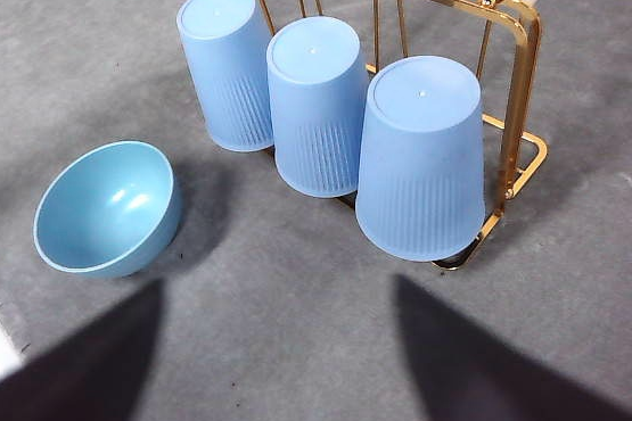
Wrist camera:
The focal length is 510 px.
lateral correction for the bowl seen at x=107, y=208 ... left
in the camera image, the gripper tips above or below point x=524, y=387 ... above
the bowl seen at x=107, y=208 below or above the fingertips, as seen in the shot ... above
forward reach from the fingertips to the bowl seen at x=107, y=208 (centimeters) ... 30.6
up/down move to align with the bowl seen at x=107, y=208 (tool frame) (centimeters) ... 12.3 down
